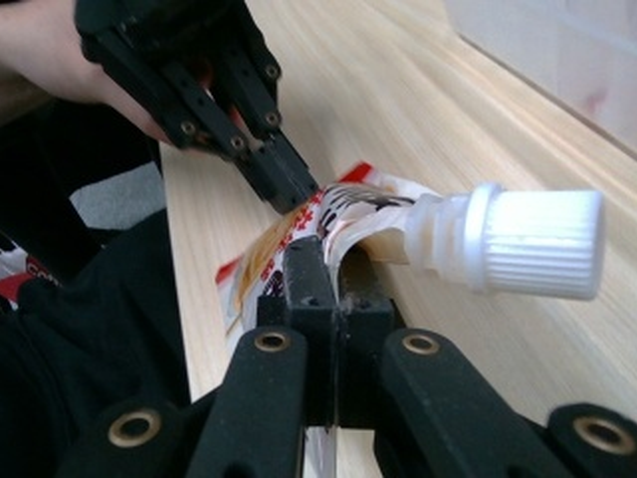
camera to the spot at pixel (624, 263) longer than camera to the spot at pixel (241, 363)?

yes

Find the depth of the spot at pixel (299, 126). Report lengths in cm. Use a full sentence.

The range from the camera to the spot at pixel (299, 126) is 27.0 cm.

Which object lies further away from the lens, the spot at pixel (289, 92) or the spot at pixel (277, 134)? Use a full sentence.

Of the spot at pixel (289, 92) and the spot at pixel (277, 134), the camera is farther from the spot at pixel (289, 92).

